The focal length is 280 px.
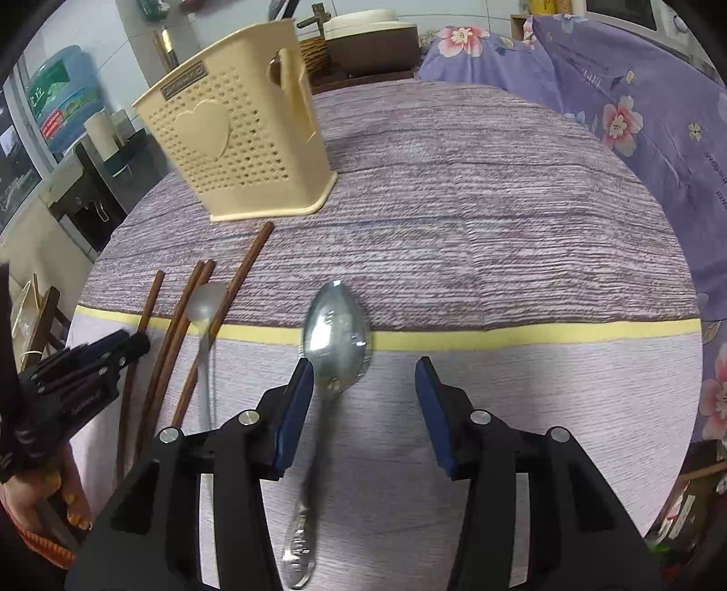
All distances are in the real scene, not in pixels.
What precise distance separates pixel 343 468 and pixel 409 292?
0.327 ft

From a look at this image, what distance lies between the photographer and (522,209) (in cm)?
17.4

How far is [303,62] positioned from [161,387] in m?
0.259

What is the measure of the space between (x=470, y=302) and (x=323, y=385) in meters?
0.089

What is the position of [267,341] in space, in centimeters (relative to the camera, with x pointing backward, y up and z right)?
(-15.8, -2.9, -5.8)

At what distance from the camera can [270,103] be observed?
0.141 m

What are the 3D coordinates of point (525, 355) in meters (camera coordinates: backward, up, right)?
(-0.119, -0.030, 0.079)

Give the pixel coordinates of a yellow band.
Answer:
(545,339)

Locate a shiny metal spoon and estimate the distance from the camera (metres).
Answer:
[336, 331], 0.131 metres

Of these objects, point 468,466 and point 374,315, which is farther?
point 374,315

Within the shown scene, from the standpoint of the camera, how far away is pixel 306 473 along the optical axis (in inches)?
4.33

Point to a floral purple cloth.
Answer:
(636, 113)

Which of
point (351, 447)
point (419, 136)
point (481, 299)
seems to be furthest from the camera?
point (419, 136)

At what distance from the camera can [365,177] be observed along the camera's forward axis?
0.235 metres

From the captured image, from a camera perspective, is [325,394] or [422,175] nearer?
[325,394]

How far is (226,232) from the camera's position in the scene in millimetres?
236

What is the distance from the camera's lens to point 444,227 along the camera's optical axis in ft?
0.590

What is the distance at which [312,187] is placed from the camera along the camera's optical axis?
0.690 feet

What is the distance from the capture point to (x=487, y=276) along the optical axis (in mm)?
151

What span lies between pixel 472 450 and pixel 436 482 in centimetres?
4.8
